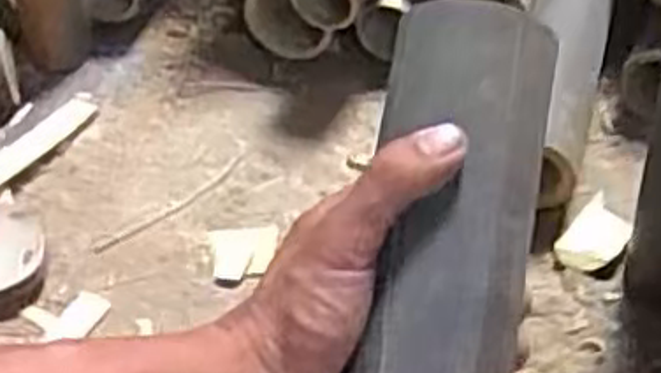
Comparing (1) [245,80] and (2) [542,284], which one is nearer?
(2) [542,284]

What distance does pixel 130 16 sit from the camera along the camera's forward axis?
36.92 inches

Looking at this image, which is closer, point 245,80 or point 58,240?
point 58,240

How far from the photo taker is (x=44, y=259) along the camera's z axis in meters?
0.780

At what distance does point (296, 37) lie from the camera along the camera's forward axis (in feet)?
2.921

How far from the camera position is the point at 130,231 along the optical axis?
0.802 m

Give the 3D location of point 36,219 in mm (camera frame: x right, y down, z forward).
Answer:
(-211, 23, 815)

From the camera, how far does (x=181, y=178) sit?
848mm

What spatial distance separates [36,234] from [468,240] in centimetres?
44.9

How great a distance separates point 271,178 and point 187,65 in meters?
0.147

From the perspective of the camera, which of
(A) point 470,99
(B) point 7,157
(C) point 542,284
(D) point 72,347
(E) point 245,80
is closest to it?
(D) point 72,347

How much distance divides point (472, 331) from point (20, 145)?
0.529 metres

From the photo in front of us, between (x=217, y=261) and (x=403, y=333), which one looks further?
(x=217, y=261)

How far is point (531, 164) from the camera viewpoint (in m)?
0.444

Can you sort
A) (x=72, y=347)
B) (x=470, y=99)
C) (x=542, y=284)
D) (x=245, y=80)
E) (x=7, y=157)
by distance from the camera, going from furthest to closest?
(x=245, y=80) → (x=7, y=157) → (x=542, y=284) → (x=470, y=99) → (x=72, y=347)

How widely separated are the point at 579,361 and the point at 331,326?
13.88 inches

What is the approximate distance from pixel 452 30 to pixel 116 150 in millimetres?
471

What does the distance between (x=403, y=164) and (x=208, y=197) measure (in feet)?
1.414

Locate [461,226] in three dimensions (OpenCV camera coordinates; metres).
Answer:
(0.049, 0.015, 0.417)

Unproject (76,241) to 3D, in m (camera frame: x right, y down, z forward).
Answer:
(-0.179, 0.039, 0.801)

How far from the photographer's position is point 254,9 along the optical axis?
90.1 cm

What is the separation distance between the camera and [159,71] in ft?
3.036

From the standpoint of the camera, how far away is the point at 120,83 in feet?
2.990
